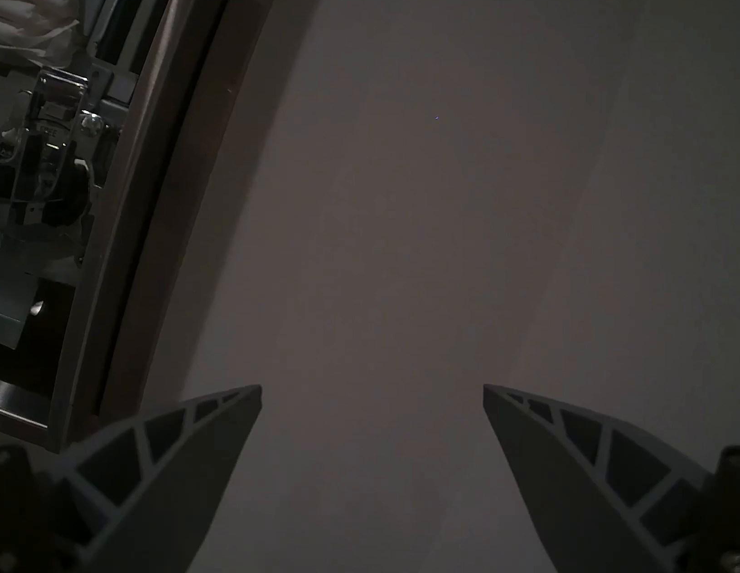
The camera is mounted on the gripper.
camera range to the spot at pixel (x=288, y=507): 325 mm
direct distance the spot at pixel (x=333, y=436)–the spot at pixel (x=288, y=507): 68 mm
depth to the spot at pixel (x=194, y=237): 270 mm
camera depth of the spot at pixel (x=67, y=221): 209 mm
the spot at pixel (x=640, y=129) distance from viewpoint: 285 mm
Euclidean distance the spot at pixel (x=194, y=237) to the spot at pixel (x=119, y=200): 63 mm
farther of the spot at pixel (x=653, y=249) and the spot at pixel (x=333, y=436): The spot at pixel (x=333, y=436)
